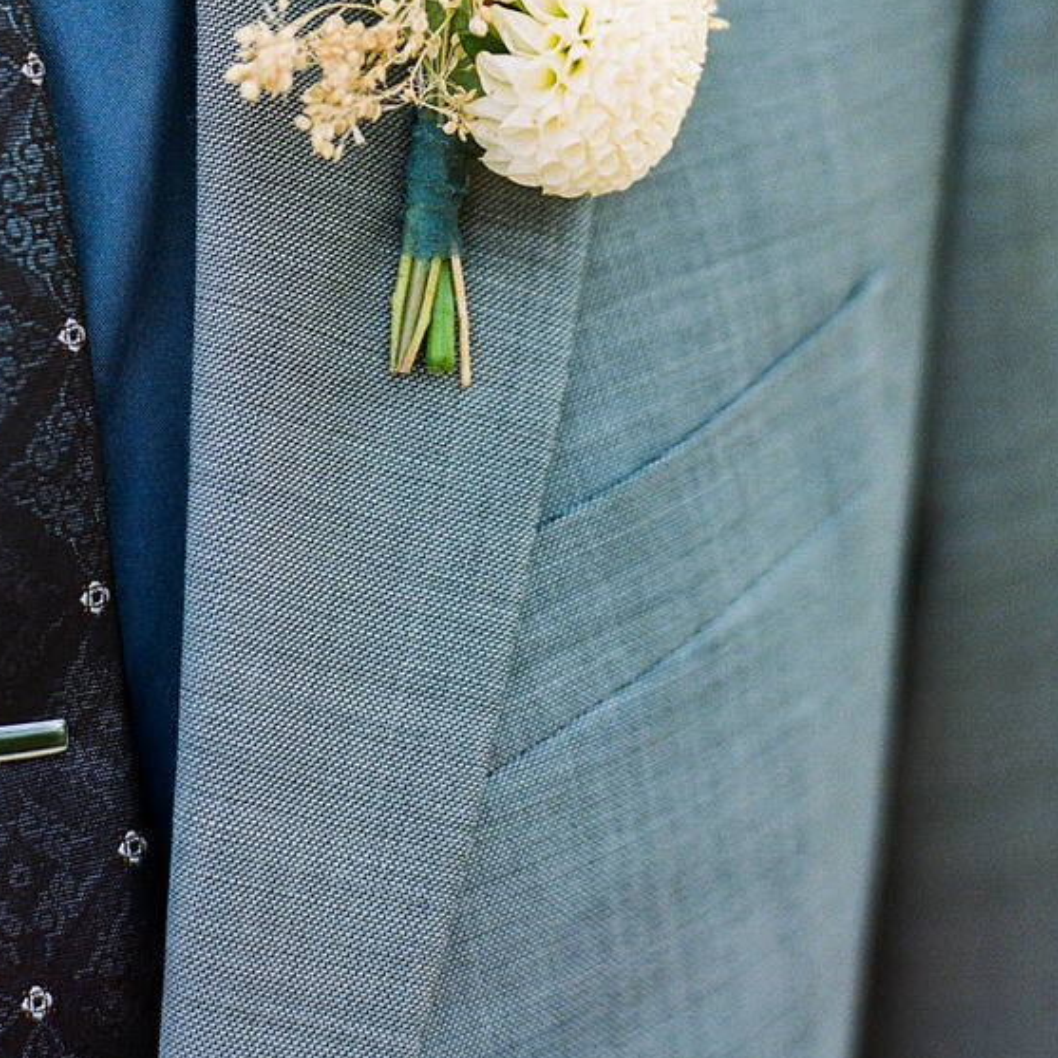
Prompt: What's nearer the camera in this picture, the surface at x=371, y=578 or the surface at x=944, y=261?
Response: The surface at x=371, y=578

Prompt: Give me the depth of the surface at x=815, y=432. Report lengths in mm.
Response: 657 mm

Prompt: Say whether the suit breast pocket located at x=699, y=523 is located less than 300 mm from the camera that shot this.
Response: Nope

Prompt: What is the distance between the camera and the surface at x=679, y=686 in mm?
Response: 628 mm

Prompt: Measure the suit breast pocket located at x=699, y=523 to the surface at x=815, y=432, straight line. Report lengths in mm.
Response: 35 mm

